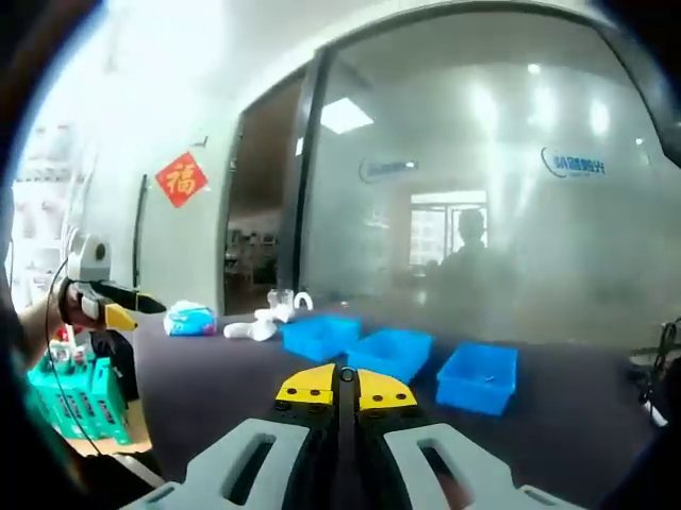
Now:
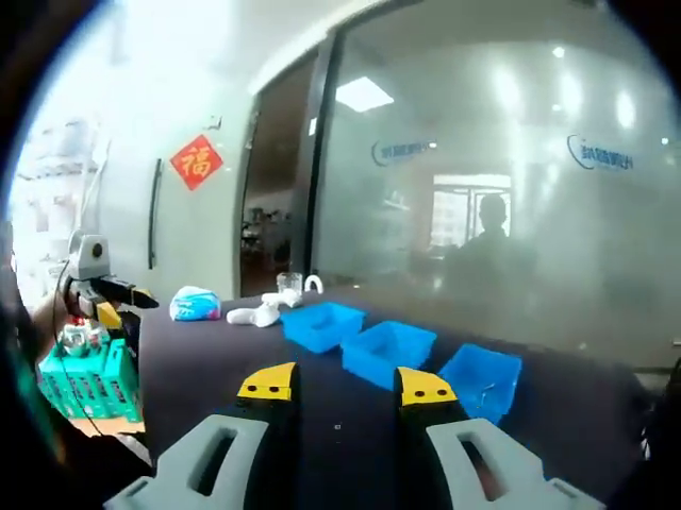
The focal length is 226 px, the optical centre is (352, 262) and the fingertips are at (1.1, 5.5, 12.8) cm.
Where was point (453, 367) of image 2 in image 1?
[454, 363]
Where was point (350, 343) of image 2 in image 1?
[353, 349]
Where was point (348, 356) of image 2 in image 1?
[354, 360]
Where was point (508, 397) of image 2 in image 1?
[509, 386]
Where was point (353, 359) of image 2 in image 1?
[361, 362]
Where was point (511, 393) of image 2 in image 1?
[511, 382]
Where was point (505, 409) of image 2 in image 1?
[508, 396]
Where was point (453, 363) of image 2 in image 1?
[453, 360]
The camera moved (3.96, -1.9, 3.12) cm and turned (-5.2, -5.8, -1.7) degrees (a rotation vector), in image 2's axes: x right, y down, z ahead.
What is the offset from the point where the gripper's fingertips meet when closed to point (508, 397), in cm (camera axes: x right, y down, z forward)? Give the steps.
Match in image 1: (509, 386)
Lens distortion: too large to triangulate
Depth by eye ~ 20.2 cm
Right of the camera ~ 20.3 cm
Down from the camera ~ 17.7 cm
From the fingertips = (right, down, depth) - fingertips = (20.3, 17.7, 20.2) - (1.1, 5.5, 12.8) = (19.2, 12.2, 7.4) cm
Would the fingertips close on that exact spot? no
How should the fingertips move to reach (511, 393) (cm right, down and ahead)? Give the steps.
Match in image 1: (511, 382)
Lens distortion: too large to triangulate
Depth by eye ~ 20.5 cm
Right of the camera ~ 21.0 cm
Down from the camera ~ 17.3 cm
From the fingertips = (right, down, depth) - fingertips = (21.0, 17.3, 20.5) - (1.1, 5.5, 12.8) = (19.9, 11.8, 7.7) cm
Would the fingertips close on that exact spot? no
